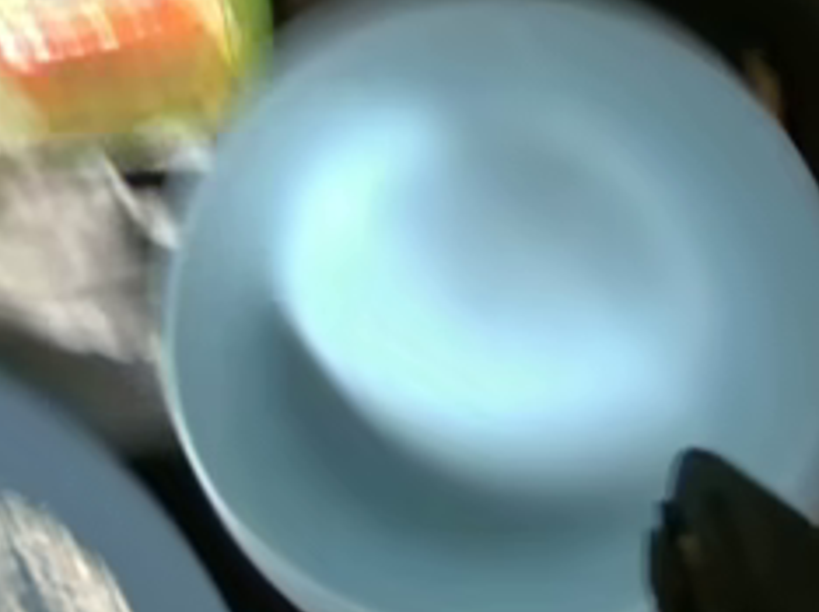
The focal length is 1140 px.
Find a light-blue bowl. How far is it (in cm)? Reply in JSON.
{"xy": [519, 288], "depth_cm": 24.4}
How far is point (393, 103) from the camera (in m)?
0.235
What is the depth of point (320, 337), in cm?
24.8
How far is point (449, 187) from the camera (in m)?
0.248
